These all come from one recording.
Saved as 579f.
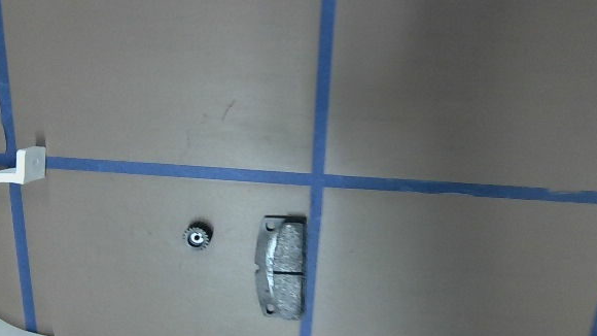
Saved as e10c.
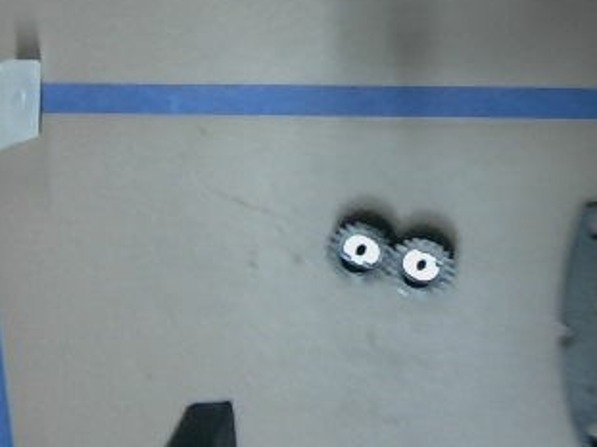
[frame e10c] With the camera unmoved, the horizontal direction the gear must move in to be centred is left.
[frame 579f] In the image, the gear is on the left.
